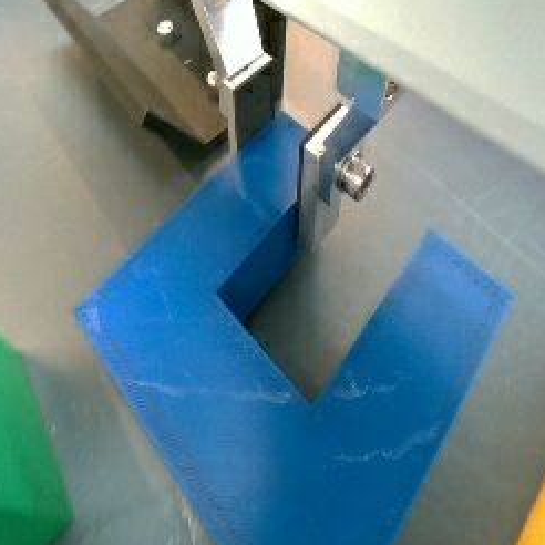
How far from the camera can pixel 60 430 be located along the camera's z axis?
0.128m

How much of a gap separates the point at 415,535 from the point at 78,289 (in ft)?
0.499

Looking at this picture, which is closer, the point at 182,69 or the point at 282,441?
the point at 282,441

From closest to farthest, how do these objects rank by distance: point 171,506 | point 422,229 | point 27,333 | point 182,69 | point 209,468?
point 209,468 → point 171,506 → point 27,333 → point 422,229 → point 182,69

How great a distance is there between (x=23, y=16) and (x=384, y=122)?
248 mm

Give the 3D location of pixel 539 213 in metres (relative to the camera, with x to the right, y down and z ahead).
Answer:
(0.134, -0.022, 0.176)

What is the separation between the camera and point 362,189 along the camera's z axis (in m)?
0.118

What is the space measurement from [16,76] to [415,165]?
0.787 feet

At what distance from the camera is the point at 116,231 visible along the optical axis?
0.537 feet

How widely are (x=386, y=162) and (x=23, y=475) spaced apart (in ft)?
0.602

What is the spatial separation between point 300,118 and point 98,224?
11.7 centimetres

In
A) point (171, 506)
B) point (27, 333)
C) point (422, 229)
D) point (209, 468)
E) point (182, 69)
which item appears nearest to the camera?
point (209, 468)

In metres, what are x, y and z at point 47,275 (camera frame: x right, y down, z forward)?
(-0.102, 0.001, 0.153)

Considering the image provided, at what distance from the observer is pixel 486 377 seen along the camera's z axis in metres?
0.141

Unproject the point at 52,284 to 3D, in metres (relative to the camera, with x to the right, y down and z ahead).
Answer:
(-0.099, 0.004, 0.152)

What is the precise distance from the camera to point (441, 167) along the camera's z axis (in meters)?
0.186

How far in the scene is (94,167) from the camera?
0.179 m

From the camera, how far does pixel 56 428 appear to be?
0.128m

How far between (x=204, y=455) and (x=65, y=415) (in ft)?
0.235

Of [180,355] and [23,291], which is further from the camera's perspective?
[23,291]

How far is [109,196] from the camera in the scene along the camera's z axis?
0.172m

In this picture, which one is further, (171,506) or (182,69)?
(182,69)

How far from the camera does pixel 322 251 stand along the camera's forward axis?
16.3 centimetres
